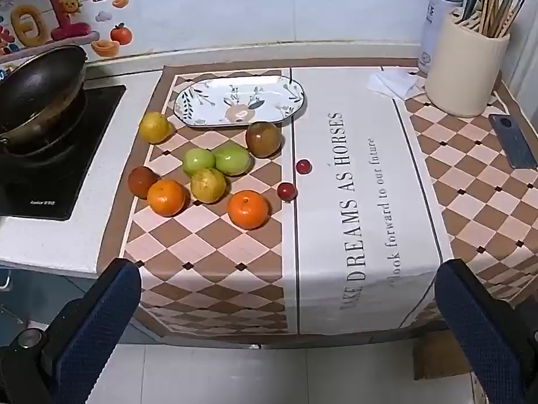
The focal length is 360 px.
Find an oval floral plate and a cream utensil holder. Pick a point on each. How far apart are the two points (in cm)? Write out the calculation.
Oval floral plate: at (218, 102), depth ≈ 77.1 cm
Cream utensil holder: at (467, 58), depth ≈ 62.8 cm
Gap across the image ≈ 51.9 cm
Depth gap = 77.1 − 62.8 = 14.3 cm
Distance = √(gap across the image² + depth gap²) = √(51.9² + 14.3²) = 53.8 cm
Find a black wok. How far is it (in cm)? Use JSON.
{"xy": [29, 99], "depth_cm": 72.2}
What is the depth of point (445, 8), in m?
0.690
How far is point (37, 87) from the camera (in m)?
0.733
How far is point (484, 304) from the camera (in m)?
0.080
